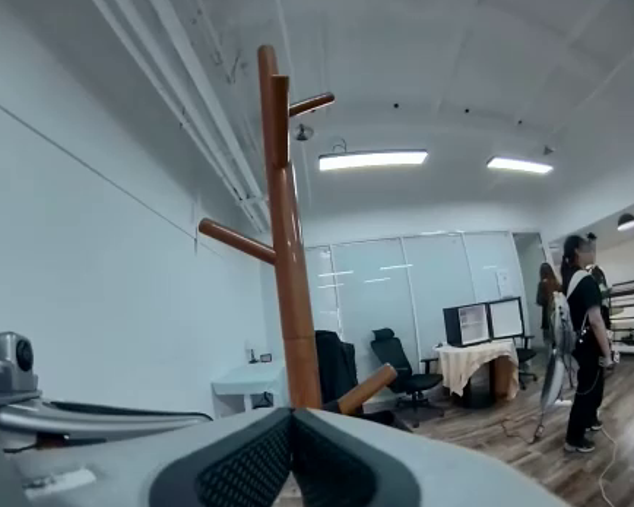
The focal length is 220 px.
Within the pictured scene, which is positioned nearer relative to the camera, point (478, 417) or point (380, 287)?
point (478, 417)

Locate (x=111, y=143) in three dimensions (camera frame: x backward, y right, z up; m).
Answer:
(-0.953, -1.160, 0.712)

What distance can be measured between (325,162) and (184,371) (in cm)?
220.7

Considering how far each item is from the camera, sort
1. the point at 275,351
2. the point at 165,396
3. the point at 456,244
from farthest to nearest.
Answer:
the point at 456,244 > the point at 275,351 > the point at 165,396

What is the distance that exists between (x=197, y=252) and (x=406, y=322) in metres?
2.68

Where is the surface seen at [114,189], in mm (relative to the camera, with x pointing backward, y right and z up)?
(-968, -1122, 424)

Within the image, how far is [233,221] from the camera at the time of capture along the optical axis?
285.5cm

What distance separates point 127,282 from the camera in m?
0.97

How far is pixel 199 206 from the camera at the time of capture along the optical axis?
198.0 centimetres

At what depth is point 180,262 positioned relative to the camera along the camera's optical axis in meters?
1.53

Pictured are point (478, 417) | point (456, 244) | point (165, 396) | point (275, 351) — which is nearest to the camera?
point (165, 396)

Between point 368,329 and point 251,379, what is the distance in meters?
1.69

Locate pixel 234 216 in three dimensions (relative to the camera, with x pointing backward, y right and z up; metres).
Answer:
(-2.952, -1.126, 0.531)

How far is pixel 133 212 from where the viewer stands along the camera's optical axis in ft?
3.62

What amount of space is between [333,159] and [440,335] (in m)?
2.61

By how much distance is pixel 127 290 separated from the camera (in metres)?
0.96

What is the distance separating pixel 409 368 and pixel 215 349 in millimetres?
2218

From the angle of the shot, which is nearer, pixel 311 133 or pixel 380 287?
pixel 311 133

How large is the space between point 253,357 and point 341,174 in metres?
2.86

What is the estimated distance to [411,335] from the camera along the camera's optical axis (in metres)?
2.77

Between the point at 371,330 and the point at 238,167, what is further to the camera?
the point at 371,330

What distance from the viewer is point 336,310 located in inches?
113.19

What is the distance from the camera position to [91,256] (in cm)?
75.7
